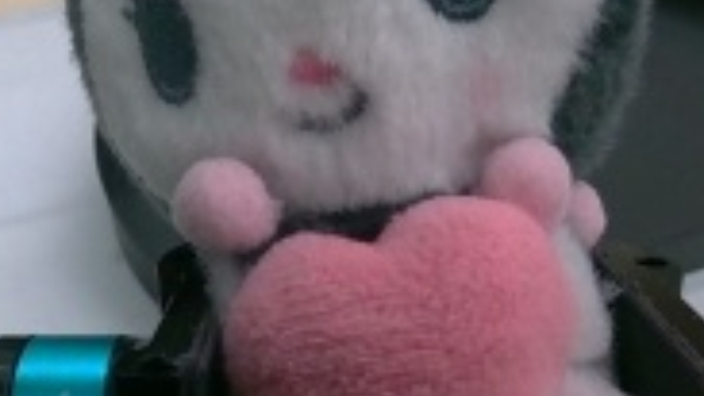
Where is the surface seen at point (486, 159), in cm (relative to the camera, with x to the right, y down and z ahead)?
(1.1, -0.3, 6.8)

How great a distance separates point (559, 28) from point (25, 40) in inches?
12.12

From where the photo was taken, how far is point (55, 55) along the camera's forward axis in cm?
32.9

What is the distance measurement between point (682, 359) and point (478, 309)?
0.095 feet

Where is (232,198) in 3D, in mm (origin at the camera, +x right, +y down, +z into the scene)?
(-9, 0, 66)

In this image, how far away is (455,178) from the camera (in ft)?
0.22

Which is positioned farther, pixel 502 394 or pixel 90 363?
pixel 90 363

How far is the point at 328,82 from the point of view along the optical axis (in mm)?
65

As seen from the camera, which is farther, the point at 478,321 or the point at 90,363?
the point at 90,363

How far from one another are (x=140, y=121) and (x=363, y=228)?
0.02 meters

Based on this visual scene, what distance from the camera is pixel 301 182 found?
0.219 feet

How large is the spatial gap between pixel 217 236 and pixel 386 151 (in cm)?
1.5

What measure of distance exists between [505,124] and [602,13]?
0.01m

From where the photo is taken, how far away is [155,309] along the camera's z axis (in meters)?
0.26

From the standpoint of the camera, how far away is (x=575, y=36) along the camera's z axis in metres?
0.07

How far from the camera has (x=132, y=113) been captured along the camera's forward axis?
6.8cm

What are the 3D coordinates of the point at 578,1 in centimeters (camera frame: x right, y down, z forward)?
(1.8, -1.5, 6.7)

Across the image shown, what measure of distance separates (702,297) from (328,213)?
0.801ft

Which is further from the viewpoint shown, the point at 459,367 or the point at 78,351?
the point at 78,351

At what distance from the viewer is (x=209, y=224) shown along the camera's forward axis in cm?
6.6

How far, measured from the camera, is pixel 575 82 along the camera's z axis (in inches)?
2.73
